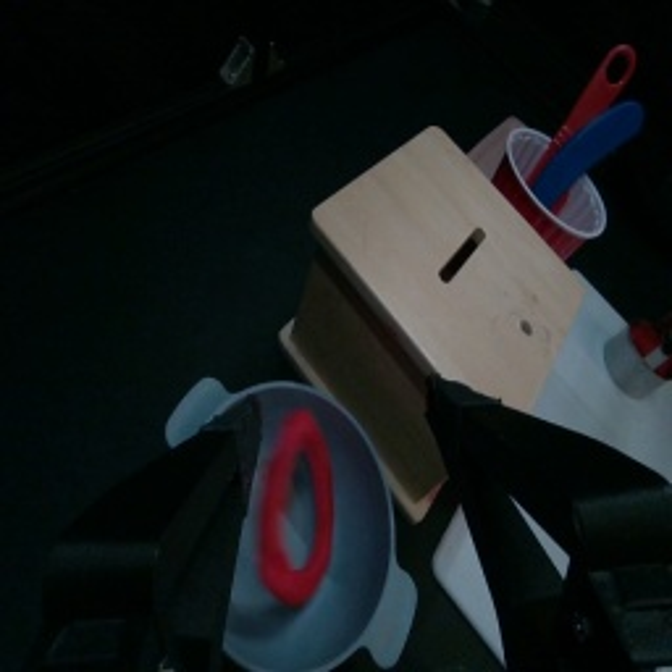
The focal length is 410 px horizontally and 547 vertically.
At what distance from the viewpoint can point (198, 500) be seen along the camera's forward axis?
0.088m

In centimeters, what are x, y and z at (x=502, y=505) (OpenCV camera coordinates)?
(4.7, 3.6, 11.5)

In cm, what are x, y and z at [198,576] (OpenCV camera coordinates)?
(-3.6, 4.7, 10.6)

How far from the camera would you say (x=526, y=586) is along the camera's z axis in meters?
0.102

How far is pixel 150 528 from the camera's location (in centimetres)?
7.5

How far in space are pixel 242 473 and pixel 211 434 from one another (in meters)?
0.020

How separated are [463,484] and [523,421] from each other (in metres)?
0.027

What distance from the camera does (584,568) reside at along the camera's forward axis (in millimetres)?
72

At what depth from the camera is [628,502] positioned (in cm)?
7.3

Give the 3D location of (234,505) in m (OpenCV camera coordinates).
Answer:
(-0.029, 0.037, 0.120)

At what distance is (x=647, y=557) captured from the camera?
72 millimetres

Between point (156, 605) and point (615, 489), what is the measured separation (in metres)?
0.083

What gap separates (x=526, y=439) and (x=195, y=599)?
0.086m

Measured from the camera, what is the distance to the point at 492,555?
0.108 metres

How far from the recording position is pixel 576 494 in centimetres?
7.4

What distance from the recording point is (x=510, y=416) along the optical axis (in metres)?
0.107

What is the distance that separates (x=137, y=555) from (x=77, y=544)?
11 millimetres

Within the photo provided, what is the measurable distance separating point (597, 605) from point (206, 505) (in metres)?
0.078
